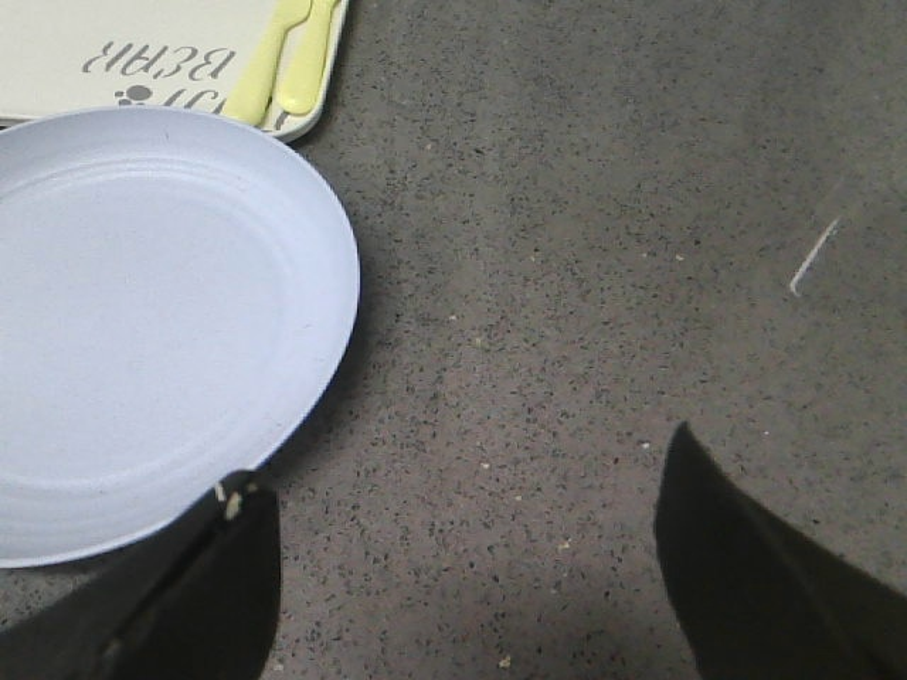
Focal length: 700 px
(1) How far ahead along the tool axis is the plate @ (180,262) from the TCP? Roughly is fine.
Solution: Still 0.23 m.
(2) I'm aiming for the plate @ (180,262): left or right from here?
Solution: The answer is left.
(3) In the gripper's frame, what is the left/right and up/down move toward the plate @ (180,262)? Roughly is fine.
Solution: It's 0.13 m to the left and 0.02 m down.
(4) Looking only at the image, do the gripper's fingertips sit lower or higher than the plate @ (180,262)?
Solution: The gripper's fingertips are lower in the image.
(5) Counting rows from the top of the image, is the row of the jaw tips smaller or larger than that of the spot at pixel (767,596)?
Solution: The row number is smaller for the jaw tips.
